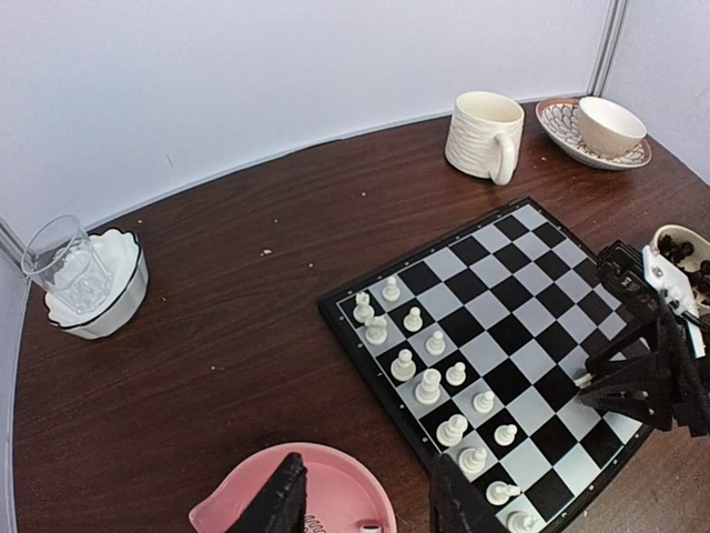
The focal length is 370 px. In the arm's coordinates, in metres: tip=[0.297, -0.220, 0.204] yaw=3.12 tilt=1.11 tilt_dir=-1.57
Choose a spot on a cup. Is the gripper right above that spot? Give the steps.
Cup: pixel (489, 139)
Where the gripper would land: (377, 510)
Offset right in the image ≈ 0.141 m
Offset up in the image ≈ 0.374 m
Image right, in the arm's axes = (cos(yaw), sin(yaw)) = (cos(3.12), sin(3.12)) = (-1.000, 0.022)
Image up, in the arm's axes = (-sin(yaw), cos(yaw)) = (-0.022, -1.000)
Move = offset right × image right + offset up × image up = 0.141 × (-1.000, 0.022) + 0.374 × (-0.022, -1.000) = (-0.149, -0.371) m
Goal = tip + move = (0.297, -0.220) + (-0.149, -0.371) = (0.148, -0.591) m
Length of the move = √((-0.149)² + (-0.371)²) = 0.400 m
Lined up (within 0.02 m)? 0.400 ≥ 0.02, so no
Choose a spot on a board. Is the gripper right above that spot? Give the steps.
Board: pixel (511, 291)
Where the gripper would land: (377, 510)
Offset right in the image ≈ 0.129 m
Offset up in the image ≈ 0.186 m
Image right, in the arm's axes = (cos(yaw), sin(yaw)) = (cos(3.12), sin(3.12)) = (-1.000, 0.022)
Image up, in the arm's axes = (-sin(yaw), cos(yaw)) = (-0.022, -1.000)
Move = offset right × image right + offset up × image up = 0.129 × (-1.000, 0.022) + 0.186 × (-0.022, -1.000) = (-0.133, -0.183) m
Goal = tip + move = (0.297, -0.220) + (-0.133, -0.183) = (0.164, -0.403) m
Length of the move = √((-0.133)² + (-0.183)²) = 0.226 m
Lined up (within 0.02 m)? 0.226 ≥ 0.02, so no
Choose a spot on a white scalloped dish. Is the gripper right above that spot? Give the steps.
White scalloped dish: pixel (119, 250)
Where the gripper would land: (377, 510)
Offset right in the image ≈ -0.298 m
Offset up in the image ≈ 0.241 m
Image right, in the arm's axes = (cos(yaw), sin(yaw)) = (cos(3.12), sin(3.12)) = (-1.000, 0.022)
Image up, in the arm's axes = (-sin(yaw), cos(yaw)) = (-0.022, -1.000)
Move = offset right × image right + offset up × image up = -0.298 × (-1.000, 0.022) + 0.241 × (-0.022, -1.000) = (0.293, -0.248) m
Goal = tip + move = (0.297, -0.220) + (0.293, -0.248) = (0.590, -0.468) m
Length of the move = √(0.293² + (-0.248)²) = 0.384 m
Lined up (within 0.02 m)? 0.384 ≥ 0.02, so no
